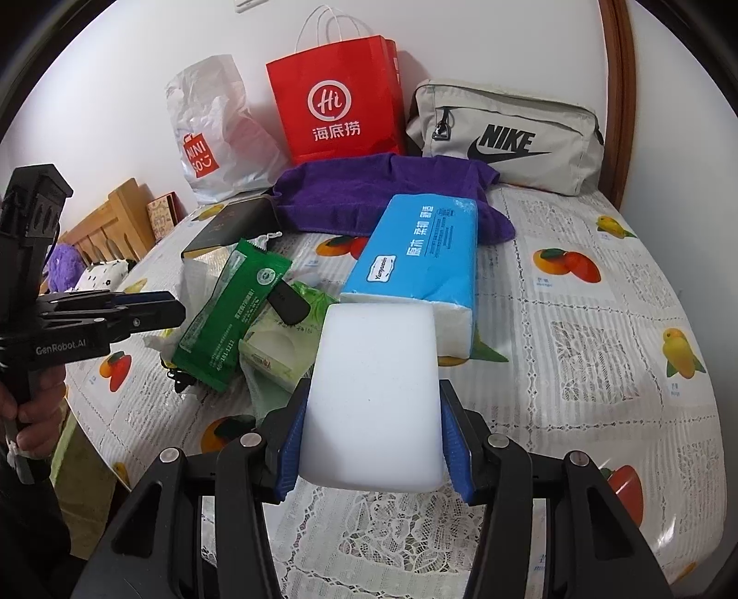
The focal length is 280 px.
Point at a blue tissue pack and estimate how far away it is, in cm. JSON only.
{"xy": [419, 254], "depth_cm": 19.6}
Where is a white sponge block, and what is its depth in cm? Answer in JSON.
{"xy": [372, 417], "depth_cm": 9.1}
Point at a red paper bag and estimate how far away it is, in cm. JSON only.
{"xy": [339, 92], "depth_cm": 39.6}
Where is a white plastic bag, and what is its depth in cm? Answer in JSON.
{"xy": [229, 155], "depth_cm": 44.1}
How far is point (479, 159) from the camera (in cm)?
39.8
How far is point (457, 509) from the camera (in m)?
0.126
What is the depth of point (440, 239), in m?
0.206
